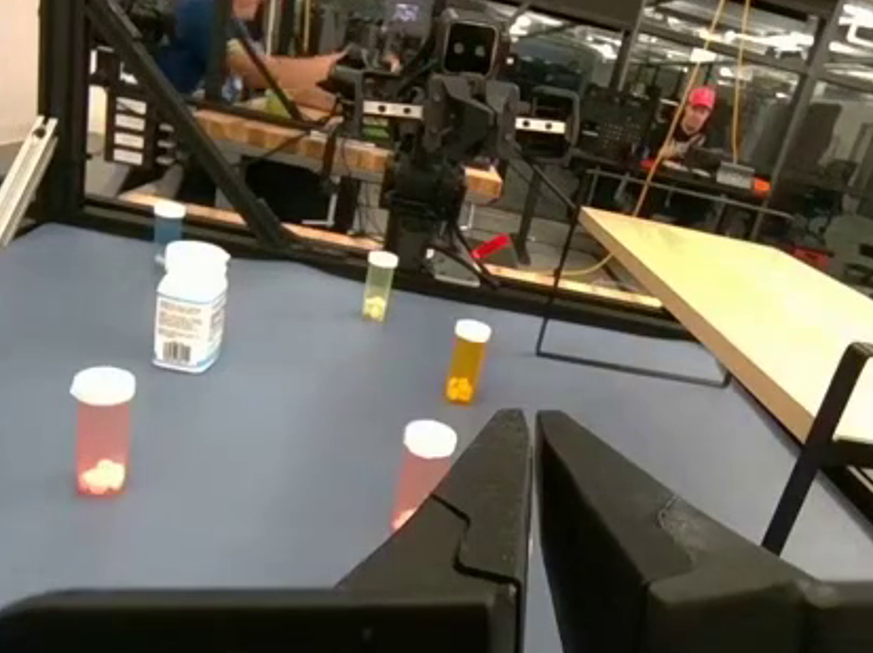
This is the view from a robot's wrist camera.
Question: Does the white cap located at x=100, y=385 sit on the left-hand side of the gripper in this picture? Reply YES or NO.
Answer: YES

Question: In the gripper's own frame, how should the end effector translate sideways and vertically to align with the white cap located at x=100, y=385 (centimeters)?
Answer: 19.3cm left, then 8.6cm down

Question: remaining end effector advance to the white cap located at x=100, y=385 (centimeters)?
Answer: 20.4cm

